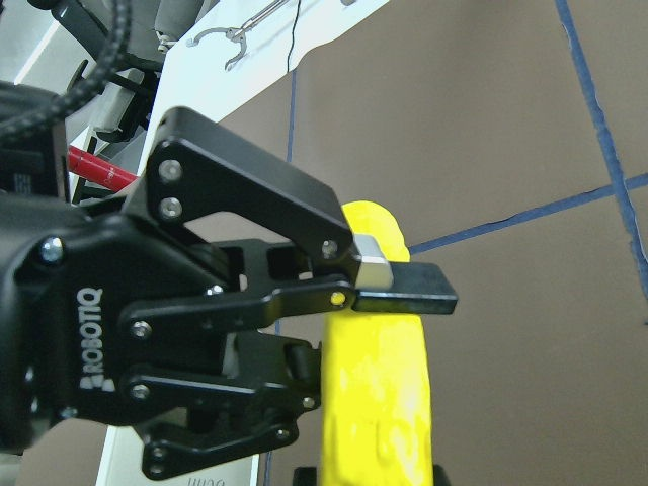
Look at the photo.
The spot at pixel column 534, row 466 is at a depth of 13.8 in.
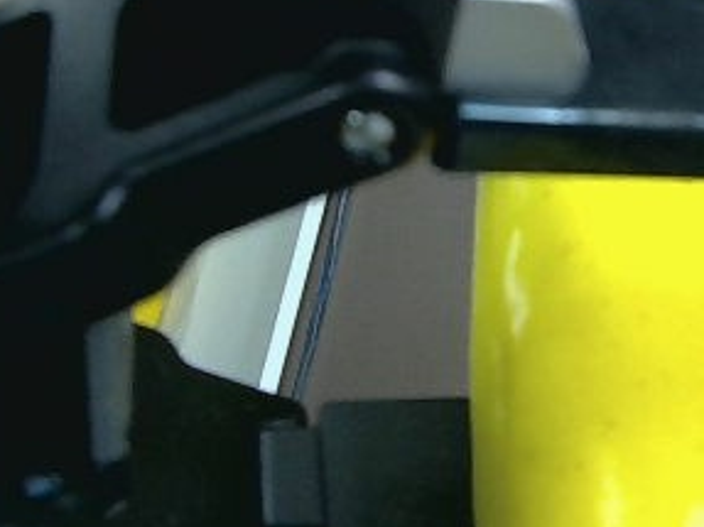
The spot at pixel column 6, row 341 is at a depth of 4.3 in.
